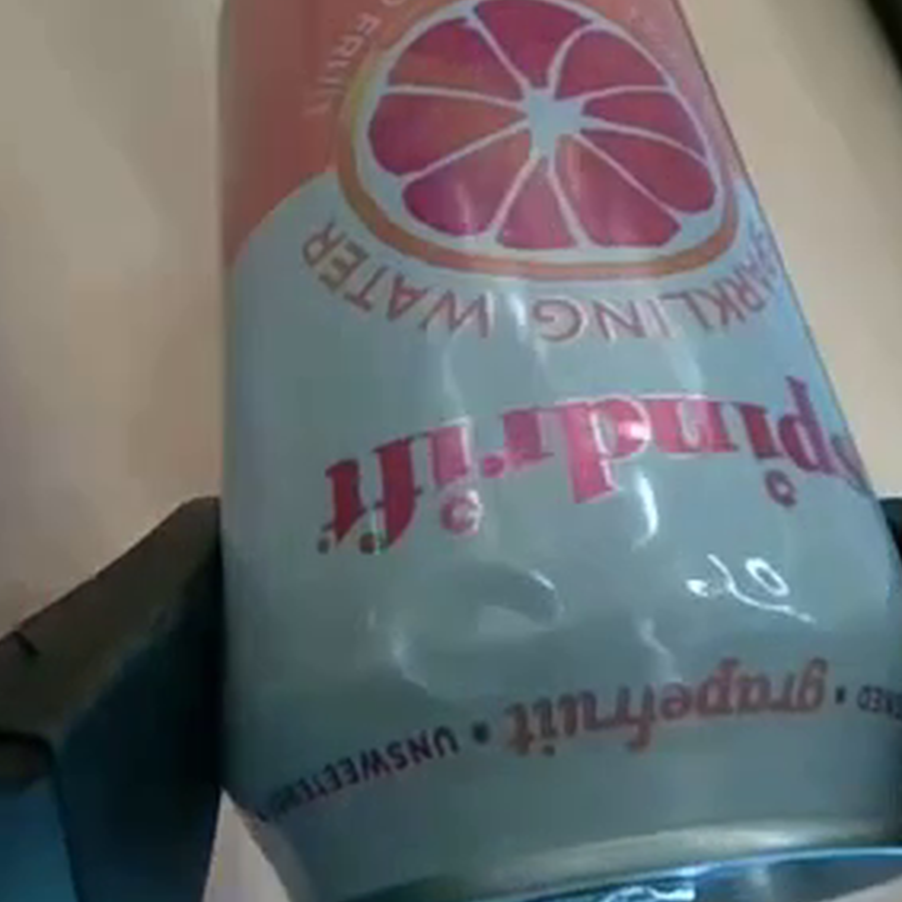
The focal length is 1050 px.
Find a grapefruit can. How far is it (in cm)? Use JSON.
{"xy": [562, 390], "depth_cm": 8.4}
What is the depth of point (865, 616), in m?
0.08
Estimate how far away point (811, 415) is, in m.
0.09
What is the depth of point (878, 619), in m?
0.08
